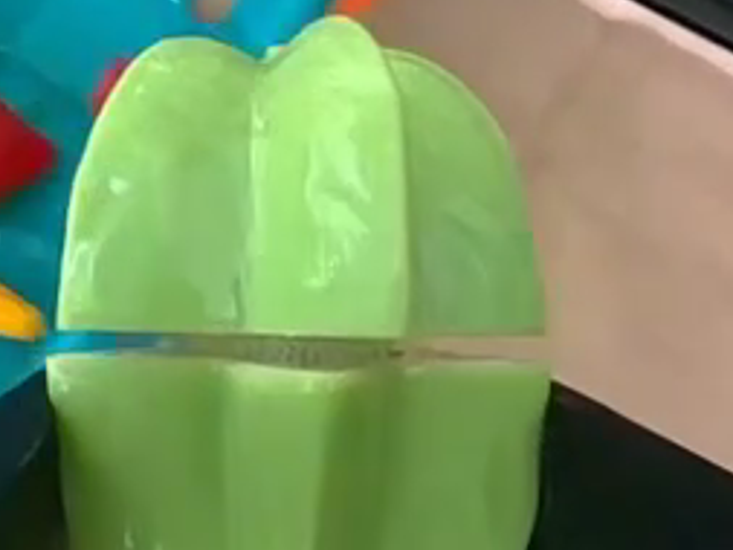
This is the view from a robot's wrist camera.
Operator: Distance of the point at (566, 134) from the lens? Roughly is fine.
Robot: Approximately 26 cm
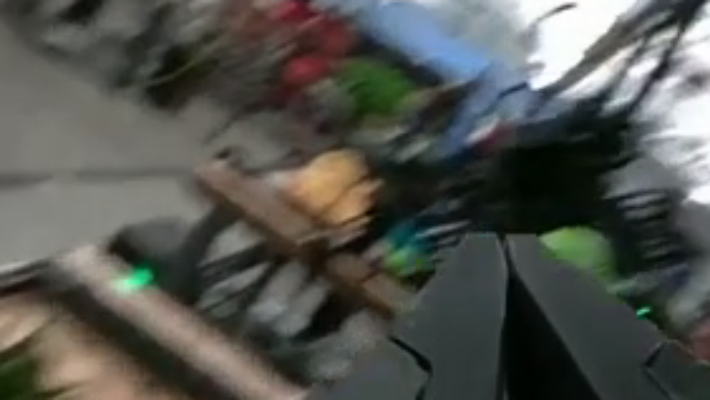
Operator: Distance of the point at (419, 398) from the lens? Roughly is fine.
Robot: Approximately 6 cm
